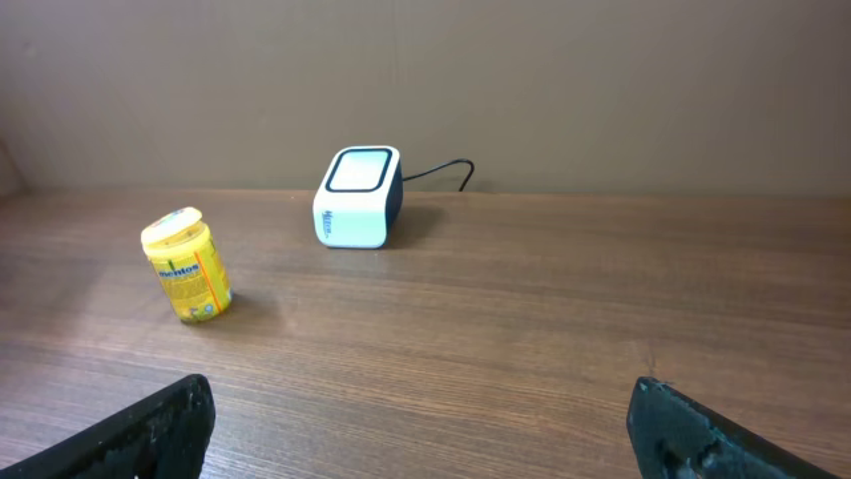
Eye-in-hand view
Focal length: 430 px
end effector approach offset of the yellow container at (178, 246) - 27.0 centimeters.
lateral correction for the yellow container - Left.
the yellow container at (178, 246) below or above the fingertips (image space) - Above.
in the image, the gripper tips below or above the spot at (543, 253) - Below.
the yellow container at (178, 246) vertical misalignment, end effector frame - Down 9.4 centimeters.
